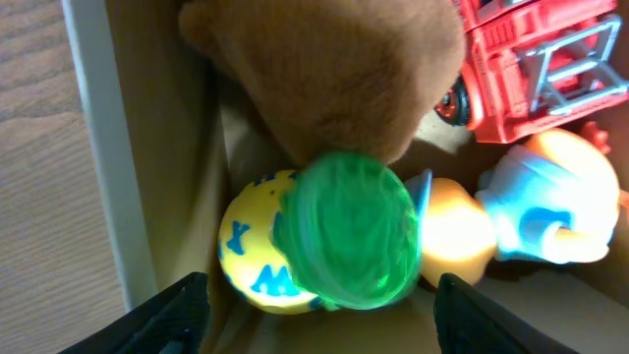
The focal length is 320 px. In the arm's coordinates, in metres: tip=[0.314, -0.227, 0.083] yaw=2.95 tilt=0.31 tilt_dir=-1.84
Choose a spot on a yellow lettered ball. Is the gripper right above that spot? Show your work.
Yellow lettered ball: pixel (250, 276)
Where the gripper would land: (311, 214)
Error right in the picture ≈ -0.025 m
Error up in the picture ≈ -0.010 m
Picture right, in the arm's axes = (cos(yaw), sin(yaw)) = (cos(2.95), sin(2.95)) = (-0.982, 0.190)
Picture up, in the arm's axes = (-sin(yaw), cos(yaw)) = (-0.190, -0.982)
Move = error right * picture right + error up * picture up = -0.025 * (-0.982, 0.190) + (-0.010) * (-0.190, -0.982) = (0.026, 0.005) m
Goal = tip + move = (0.314, -0.227) + (0.026, 0.005) = (0.340, -0.222) m
Distance to move = sqrt(0.026^2 + 0.005^2) = 0.026 m
Lined up (within 0.02 m)? 0.026 >= 0.02, so no
